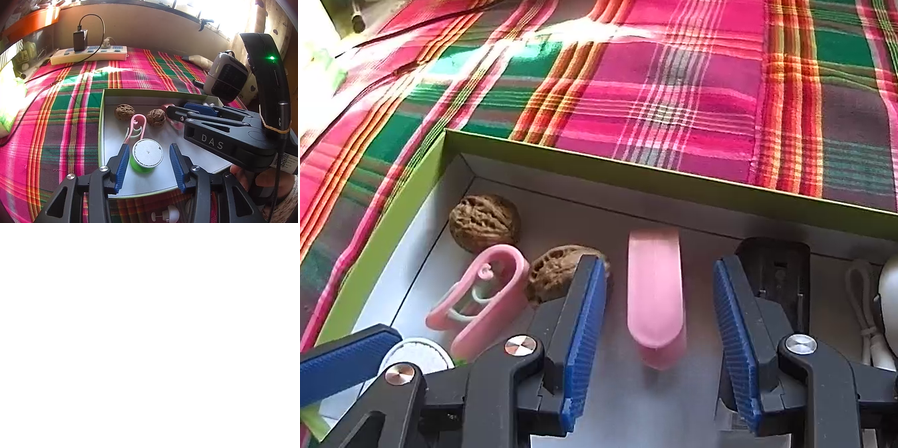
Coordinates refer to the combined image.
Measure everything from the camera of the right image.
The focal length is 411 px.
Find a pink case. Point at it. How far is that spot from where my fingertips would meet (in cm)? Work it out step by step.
Where the fingertips would meet: at (658, 278), depth ≈ 12.9 cm
Pink case: at (654, 305), depth ≈ 12.2 cm
Ahead = object depth - fingertip depth = 12.2 - 12.9 = -0.7 cm
Right of the fingertips ≈ -0.1 cm
Down from the fingertips ≈ 0.7 cm
Straight-line distance = sqrt(ahead^2 + right^2 + down^2) = sqrt((-0.7)^2 + (-0.1)^2 + 0.7^2) = 1.0 cm
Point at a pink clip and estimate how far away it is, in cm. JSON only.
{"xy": [474, 305], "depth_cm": 14.0}
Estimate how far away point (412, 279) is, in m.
0.16
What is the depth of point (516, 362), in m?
0.07
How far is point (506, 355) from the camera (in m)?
0.07
